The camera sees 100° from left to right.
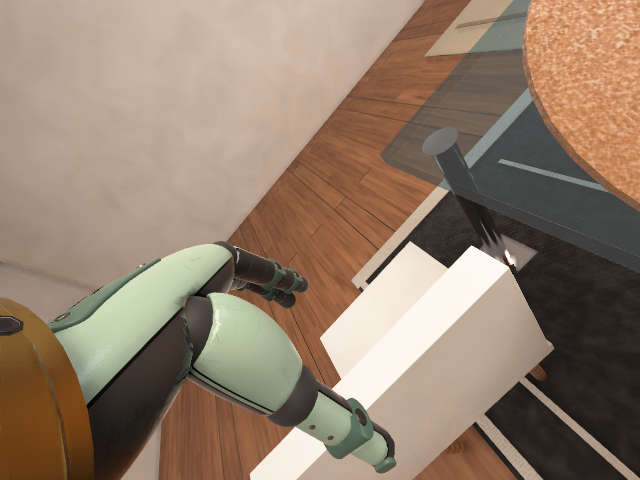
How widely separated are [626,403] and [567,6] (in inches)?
39.95

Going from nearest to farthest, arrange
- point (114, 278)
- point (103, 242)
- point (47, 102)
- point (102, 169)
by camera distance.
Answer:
1. point (47, 102)
2. point (102, 169)
3. point (103, 242)
4. point (114, 278)

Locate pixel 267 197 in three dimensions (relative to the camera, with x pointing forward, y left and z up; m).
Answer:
(2.930, 0.573, 0.464)

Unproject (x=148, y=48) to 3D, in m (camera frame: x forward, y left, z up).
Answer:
(2.058, 1.314, 1.467)

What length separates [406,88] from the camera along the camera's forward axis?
2.184 meters

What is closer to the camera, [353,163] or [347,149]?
[353,163]

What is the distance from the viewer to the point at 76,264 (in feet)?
8.437

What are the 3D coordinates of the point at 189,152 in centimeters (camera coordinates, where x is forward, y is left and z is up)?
(250.5, 121.7, 81.6)

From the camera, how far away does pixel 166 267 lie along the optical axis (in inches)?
3.12

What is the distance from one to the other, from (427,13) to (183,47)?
2234 millimetres

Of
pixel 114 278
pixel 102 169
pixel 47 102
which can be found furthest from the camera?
pixel 114 278

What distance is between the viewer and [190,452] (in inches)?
71.09

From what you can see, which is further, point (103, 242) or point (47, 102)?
point (103, 242)

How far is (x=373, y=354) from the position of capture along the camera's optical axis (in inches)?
13.67

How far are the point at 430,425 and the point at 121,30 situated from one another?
288.1 centimetres

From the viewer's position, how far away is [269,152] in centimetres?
280.2

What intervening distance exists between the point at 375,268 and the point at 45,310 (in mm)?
2762

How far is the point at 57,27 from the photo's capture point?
1.827 metres

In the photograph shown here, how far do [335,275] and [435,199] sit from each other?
73.5 centimetres

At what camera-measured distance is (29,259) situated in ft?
7.871

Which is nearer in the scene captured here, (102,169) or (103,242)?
(102,169)

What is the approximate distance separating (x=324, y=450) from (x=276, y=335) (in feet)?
1.116

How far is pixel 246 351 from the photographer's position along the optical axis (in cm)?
7.2
